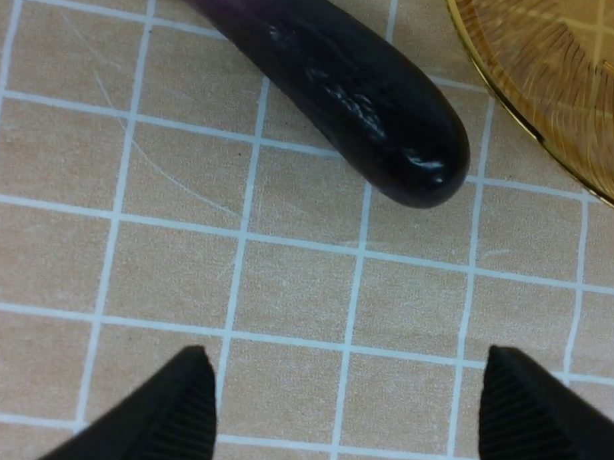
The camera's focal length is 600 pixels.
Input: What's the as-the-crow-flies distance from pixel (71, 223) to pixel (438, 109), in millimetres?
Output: 141 millimetres.
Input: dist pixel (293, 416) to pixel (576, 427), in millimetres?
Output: 163 millimetres.
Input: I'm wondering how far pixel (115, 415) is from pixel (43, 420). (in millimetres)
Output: 156 millimetres.
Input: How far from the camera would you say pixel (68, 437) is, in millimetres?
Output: 223 millimetres.
